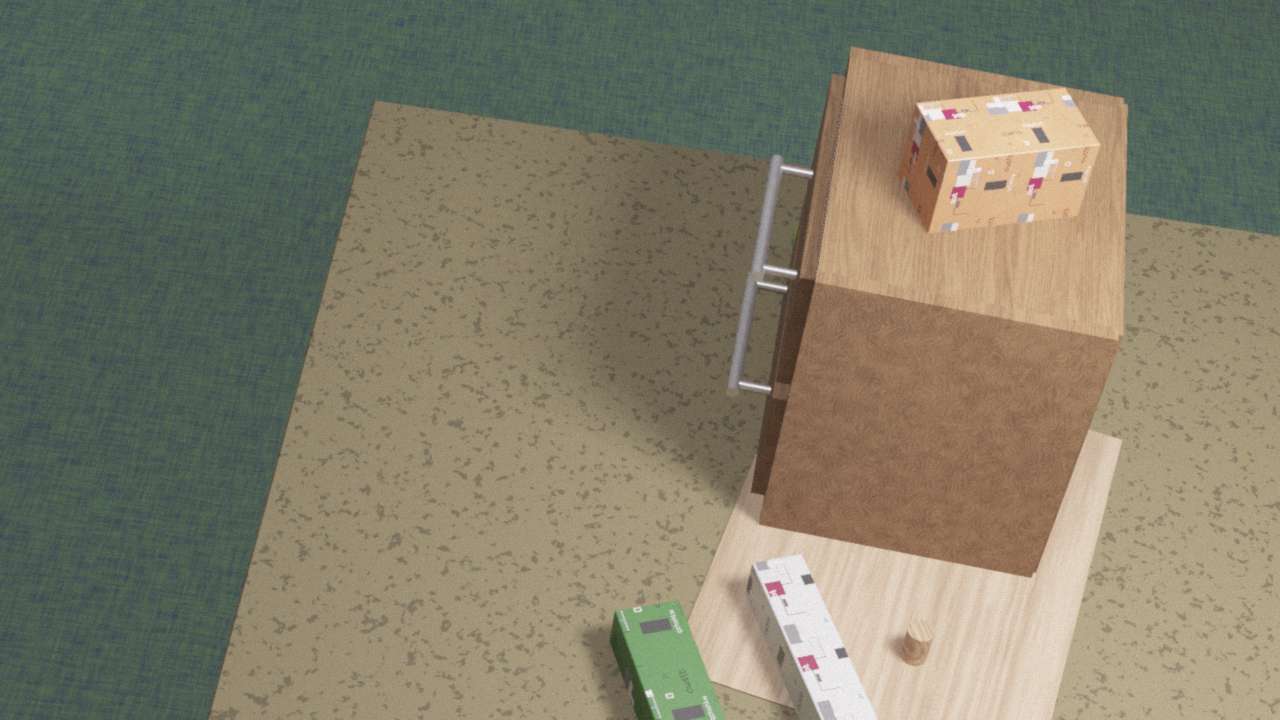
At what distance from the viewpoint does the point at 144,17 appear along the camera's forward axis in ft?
11.661

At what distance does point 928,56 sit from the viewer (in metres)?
3.708

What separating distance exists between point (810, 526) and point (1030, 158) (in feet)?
1.185

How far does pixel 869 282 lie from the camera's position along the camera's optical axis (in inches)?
69.88

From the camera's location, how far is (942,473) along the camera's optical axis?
74.36 inches

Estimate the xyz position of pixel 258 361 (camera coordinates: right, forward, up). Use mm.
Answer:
(-489, 3098, -2)

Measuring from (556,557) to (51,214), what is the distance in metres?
1.550

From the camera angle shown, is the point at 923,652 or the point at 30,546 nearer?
the point at 923,652

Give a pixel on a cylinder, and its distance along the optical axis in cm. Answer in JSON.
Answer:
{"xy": [917, 642], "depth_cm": 186.0}

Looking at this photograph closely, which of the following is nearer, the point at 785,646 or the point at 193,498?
the point at 785,646

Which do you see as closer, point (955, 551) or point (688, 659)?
point (688, 659)

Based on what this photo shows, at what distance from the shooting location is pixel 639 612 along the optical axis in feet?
6.031

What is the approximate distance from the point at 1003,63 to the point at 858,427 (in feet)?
6.424

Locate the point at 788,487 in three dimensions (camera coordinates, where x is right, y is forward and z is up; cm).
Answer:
(11.8, 192.7, -10.2)

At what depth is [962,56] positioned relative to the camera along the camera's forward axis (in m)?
3.718

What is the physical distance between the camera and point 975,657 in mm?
1894

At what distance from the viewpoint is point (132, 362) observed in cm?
307.2

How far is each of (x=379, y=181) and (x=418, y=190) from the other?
37mm
